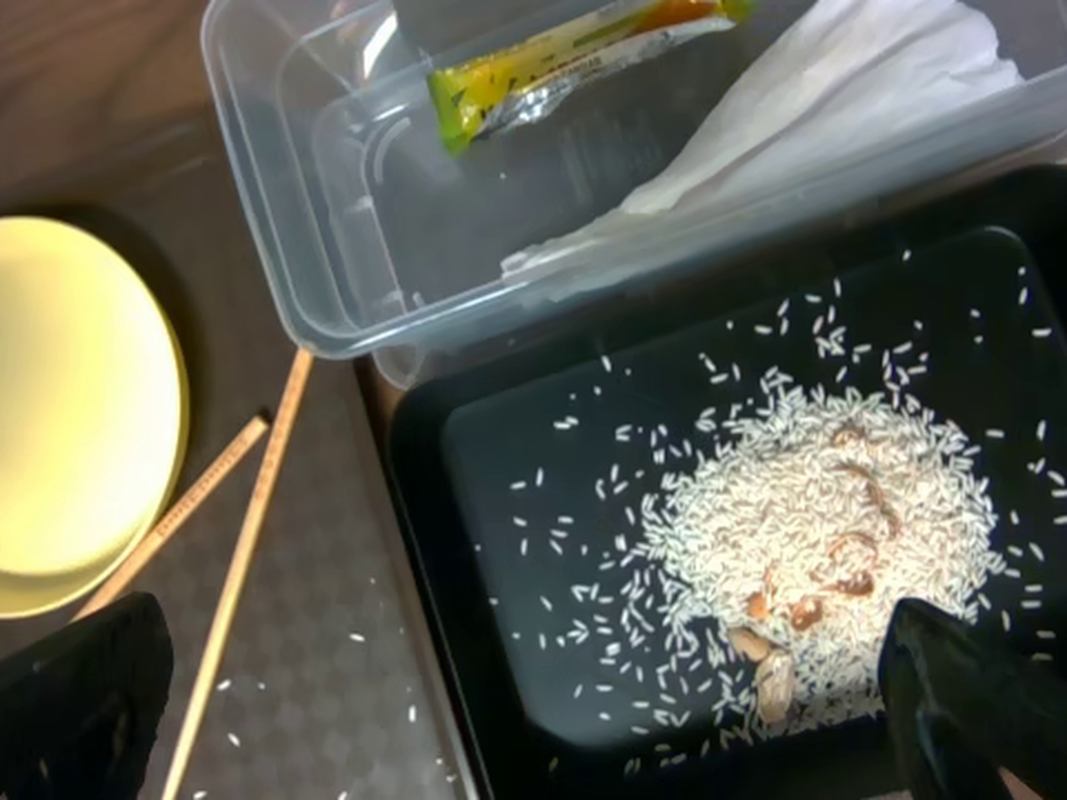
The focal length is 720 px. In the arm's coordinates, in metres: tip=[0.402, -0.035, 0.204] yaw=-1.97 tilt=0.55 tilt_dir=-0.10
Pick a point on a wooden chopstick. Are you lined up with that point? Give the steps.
Wooden chopstick: at (296, 378)
Where the gripper would land: (607, 527)
Gap right in the image ≈ -0.140 m
Gap up in the image ≈ 0.065 m
Image right, in the arm's axes = (cos(yaw), sin(yaw)) = (cos(-1.97), sin(-1.97)) = (-0.389, -0.921)
Image up, in the arm's axes = (-sin(yaw), cos(yaw)) = (0.921, -0.389)
Move = gap right × image right + gap up × image up = -0.140 × (-0.389, -0.921) + 0.065 × (0.921, -0.389) = (0.114, 0.104) m
Goal = tip + move = (0.402, -0.035) + (0.114, 0.104) = (0.516, 0.069) m
Distance to move = √(0.114² + 0.104²) = 0.154 m
Lined up (within 0.02 m)? 0.154 ≥ 0.02, so no
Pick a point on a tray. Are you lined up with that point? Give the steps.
Tray: at (1034, 234)
Where the gripper would land: (607, 527)
Gap right in the image ≈ 0.165 m
Gap up in the image ≈ 0.114 m
Image right, in the arm's axes = (cos(yaw), sin(yaw)) = (cos(-1.97), sin(-1.97)) = (-0.389, -0.921)
Image up, in the arm's axes = (-sin(yaw), cos(yaw)) = (0.921, -0.389)
Move = gap right × image right + gap up × image up = 0.165 × (-0.389, -0.921) + 0.114 × (0.921, -0.389) = (0.041, -0.196) m
Goal = tip + move = (0.402, -0.035) + (0.041, -0.196) = (0.443, -0.231) m
Distance to move = √(0.041² + (-0.196)²) = 0.200 m
Lined up (within 0.02 m)? 0.200 ≥ 0.02, so no
